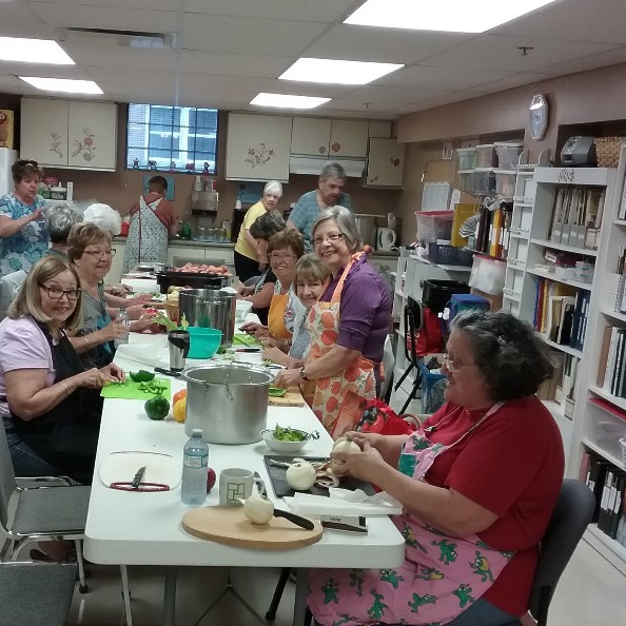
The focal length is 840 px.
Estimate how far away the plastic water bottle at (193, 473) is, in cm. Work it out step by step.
Endpoints: (197, 430), (193, 506)
True span ≈ 19.4 cm
Span in pixels = √((197 − 193)² + (506 − 430)²) = 76 px
Distance = focal length × true span ÷ span in pixels = 840 × 19.4 ÷ 76 = 214.4 cm
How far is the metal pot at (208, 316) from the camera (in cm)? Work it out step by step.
Endpoints: (221, 289), (221, 347)
True span ≈ 28.5 cm
Span in pixels = 347 − 289 = 58 px
Distance = focal length × true span ÷ span in pixels = 840 × 28.5 ÷ 58 = 412.8 cm
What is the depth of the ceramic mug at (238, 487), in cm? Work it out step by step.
Endpoints: (236, 467), (236, 506)
True span ≈ 9.7 cm
Span in pixels = 506 − 467 = 39 px
Distance = focal length × true span ÷ span in pixels = 840 × 9.7 ÷ 39 = 208.9 cm
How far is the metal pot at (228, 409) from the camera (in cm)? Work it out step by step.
Endpoints: (186, 404), (269, 404)
True span ≈ 25.3 cm
Span in pixels = 269 − 186 = 83 px
Distance = focal length × true span ÷ span in pixels = 840 × 25.3 ÷ 83 = 256.0 cm
